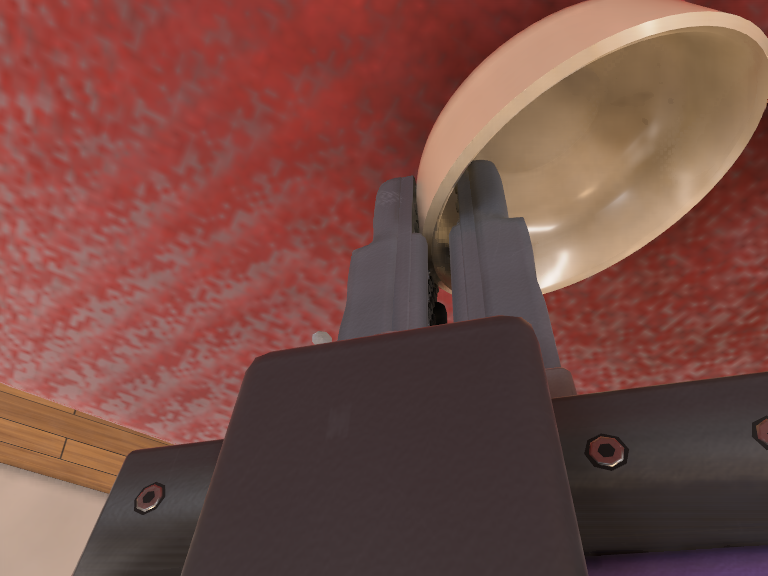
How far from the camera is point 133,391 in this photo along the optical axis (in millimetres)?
260

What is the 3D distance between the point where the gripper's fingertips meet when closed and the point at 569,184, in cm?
4.4

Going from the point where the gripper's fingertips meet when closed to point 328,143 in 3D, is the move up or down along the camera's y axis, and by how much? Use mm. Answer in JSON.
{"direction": "up", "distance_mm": 24}

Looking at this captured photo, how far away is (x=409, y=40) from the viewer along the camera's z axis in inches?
6.04

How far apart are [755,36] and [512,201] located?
7.2cm

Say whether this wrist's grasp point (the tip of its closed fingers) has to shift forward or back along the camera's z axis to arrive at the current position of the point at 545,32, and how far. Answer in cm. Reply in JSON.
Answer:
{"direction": "back", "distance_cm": 4.6}

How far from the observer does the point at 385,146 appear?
17.4 cm

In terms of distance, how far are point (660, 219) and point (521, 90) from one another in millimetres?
85

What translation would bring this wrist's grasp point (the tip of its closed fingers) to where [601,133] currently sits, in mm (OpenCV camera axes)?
(45, -23, 4)

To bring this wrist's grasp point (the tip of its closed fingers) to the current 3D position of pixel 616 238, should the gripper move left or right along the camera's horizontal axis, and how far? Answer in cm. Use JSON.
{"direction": "right", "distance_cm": 5.4}

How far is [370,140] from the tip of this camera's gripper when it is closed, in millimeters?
37

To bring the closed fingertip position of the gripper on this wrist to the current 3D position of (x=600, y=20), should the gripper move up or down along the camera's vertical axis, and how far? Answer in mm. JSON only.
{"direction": "up", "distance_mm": 29}

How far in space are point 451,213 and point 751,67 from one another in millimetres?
76

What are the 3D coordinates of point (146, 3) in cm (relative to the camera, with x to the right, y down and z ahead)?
(-6.4, -7.7, 15.0)

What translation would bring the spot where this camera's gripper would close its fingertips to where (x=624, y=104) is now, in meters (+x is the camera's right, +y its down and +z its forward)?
(0.049, -0.029, -0.004)

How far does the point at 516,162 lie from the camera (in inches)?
6.33

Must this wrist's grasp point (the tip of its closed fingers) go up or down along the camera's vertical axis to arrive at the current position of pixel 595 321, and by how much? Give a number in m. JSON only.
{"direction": "down", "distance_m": 0.034}

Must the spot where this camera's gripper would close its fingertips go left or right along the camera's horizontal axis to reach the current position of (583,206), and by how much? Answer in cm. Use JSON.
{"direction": "right", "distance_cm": 4.5}

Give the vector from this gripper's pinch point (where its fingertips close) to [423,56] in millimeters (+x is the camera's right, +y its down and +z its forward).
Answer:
(-6, -43, 0)

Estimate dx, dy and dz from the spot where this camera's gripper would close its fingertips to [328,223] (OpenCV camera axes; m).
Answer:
(-0.036, -0.001, 0.038)
